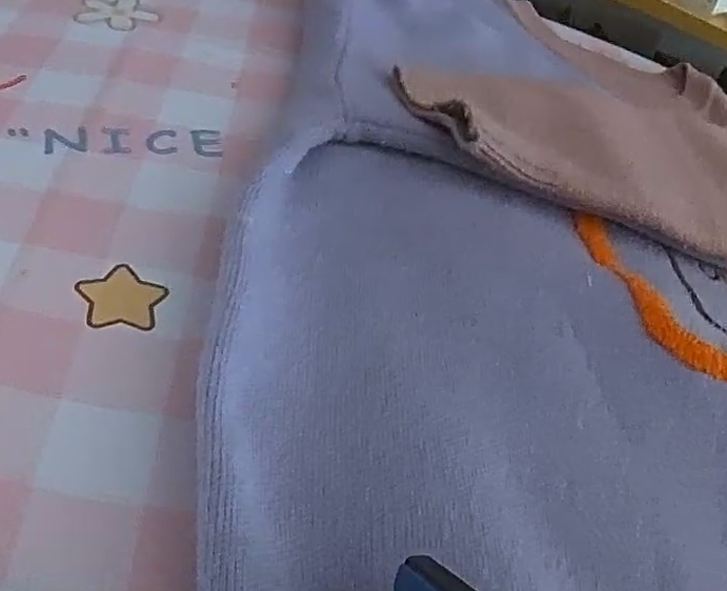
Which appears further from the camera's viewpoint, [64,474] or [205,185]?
[205,185]

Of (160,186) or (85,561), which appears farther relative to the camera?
(160,186)

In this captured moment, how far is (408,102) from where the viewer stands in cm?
29.9

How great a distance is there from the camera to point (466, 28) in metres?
0.377

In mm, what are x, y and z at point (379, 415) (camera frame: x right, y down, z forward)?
(4, 30, 194)

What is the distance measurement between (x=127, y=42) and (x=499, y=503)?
248 millimetres

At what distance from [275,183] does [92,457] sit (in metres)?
0.108

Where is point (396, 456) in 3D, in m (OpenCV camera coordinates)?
(0.008, 0.038, 0.186)

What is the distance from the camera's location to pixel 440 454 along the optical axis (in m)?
0.190

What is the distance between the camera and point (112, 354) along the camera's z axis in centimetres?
19.6

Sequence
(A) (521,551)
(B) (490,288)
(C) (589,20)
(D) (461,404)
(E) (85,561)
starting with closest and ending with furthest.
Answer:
(E) (85,561)
(A) (521,551)
(D) (461,404)
(B) (490,288)
(C) (589,20)

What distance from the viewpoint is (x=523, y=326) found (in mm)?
236

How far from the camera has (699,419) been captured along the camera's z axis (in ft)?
0.726

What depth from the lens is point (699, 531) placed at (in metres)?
0.193

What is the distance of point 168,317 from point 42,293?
3.6 centimetres

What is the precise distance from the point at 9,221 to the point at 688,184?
0.274 metres

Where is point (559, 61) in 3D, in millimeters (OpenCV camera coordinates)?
(110, -127, 408)

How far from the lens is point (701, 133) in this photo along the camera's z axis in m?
0.375

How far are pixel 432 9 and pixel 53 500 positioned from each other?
305mm

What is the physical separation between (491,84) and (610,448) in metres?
0.179

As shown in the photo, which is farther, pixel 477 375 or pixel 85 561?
pixel 477 375

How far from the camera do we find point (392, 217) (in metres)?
0.260

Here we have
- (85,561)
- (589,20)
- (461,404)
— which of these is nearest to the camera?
(85,561)
